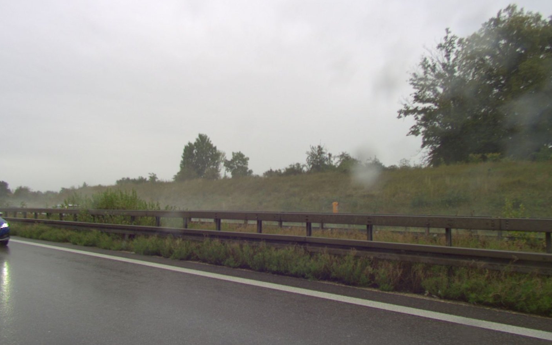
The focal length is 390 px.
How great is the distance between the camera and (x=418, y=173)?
37351 millimetres

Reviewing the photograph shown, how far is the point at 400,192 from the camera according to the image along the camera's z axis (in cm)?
3376

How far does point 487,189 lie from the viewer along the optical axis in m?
30.2

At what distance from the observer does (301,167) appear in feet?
160

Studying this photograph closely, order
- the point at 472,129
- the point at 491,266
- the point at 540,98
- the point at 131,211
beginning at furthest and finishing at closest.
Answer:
the point at 540,98
the point at 472,129
the point at 131,211
the point at 491,266

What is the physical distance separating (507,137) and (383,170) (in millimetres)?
15205

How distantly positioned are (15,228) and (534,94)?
153 feet

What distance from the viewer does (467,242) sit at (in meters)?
7.20

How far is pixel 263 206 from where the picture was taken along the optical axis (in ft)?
131

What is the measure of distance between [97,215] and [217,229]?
17.2 ft

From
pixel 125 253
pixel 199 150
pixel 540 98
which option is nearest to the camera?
pixel 125 253

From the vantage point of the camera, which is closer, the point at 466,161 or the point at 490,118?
the point at 466,161

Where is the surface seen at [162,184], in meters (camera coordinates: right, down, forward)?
(-18.96, 1.87, 63.45)

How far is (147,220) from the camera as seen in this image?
11709mm

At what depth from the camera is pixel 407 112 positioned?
4903cm

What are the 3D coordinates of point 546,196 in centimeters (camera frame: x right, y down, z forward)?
(1777, 162, 2723)

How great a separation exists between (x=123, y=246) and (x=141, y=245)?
125 cm

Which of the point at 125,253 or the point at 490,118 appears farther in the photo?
the point at 490,118

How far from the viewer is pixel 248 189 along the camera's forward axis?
155ft

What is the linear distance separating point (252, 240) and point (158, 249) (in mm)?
3149

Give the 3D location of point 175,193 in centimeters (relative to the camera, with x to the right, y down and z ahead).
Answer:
(-1452, 297, 5538)

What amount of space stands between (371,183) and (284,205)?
8529 mm

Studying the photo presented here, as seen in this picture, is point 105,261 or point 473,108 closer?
point 105,261
